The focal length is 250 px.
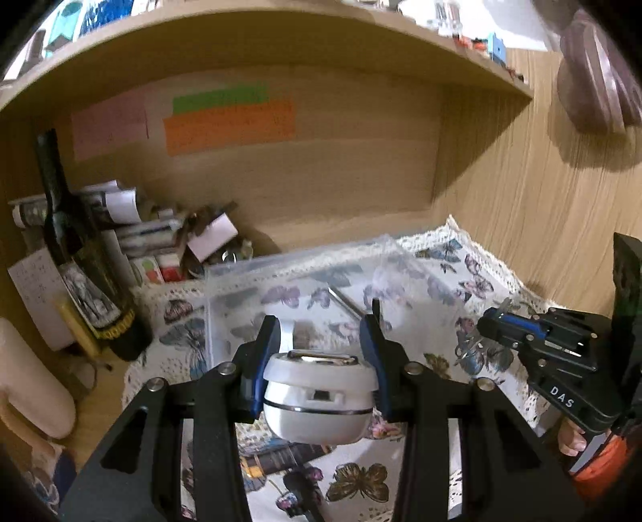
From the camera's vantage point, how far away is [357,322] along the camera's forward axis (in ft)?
1.016

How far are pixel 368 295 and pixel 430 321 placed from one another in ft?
0.322

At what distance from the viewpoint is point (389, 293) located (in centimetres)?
35.9

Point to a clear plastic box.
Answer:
(297, 269)

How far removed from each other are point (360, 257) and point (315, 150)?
200 mm

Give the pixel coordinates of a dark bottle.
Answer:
(76,256)

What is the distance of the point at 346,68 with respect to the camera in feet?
1.039

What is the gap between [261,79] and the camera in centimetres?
29.1

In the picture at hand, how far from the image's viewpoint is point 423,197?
0.523 meters

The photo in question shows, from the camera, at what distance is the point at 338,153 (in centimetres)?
40.5

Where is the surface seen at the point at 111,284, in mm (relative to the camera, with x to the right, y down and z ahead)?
(-232, 28, 198)

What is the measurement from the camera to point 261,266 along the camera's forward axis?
309 mm

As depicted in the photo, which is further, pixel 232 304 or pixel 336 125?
pixel 336 125

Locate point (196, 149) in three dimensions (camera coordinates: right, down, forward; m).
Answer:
(-0.189, -0.166, 0.314)

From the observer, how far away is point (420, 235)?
0.480 meters

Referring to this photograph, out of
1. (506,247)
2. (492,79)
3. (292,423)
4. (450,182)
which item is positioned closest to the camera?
(292,423)

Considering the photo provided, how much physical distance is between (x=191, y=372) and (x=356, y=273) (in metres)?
0.286

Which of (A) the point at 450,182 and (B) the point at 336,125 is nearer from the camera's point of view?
(B) the point at 336,125

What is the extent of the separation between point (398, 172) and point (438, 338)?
13.18 inches
